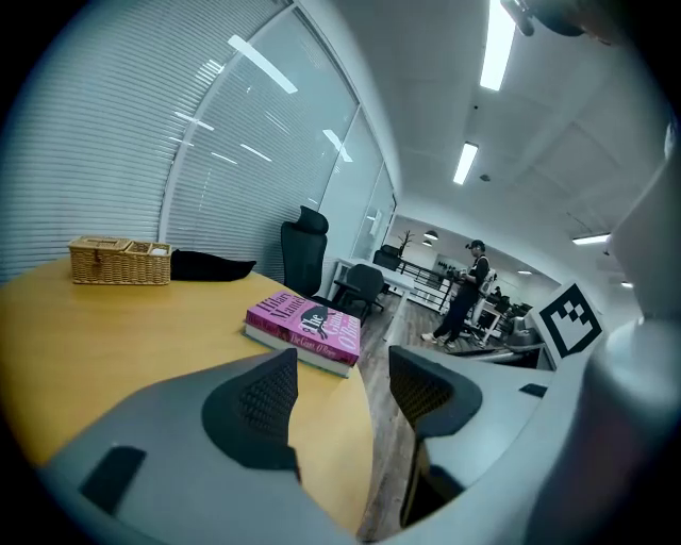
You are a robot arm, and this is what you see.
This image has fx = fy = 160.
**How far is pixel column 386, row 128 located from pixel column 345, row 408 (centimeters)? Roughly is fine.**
About 279 cm, straight-line.

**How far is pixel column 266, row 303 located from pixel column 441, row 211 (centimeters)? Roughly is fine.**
About 424 cm, straight-line.

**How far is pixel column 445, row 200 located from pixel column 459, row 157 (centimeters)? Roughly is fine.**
About 138 cm, straight-line.

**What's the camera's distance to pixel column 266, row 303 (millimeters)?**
I'd estimate 343 mm.

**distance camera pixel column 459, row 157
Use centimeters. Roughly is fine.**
I'd say 201 cm.

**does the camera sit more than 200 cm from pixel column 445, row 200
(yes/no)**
Yes.

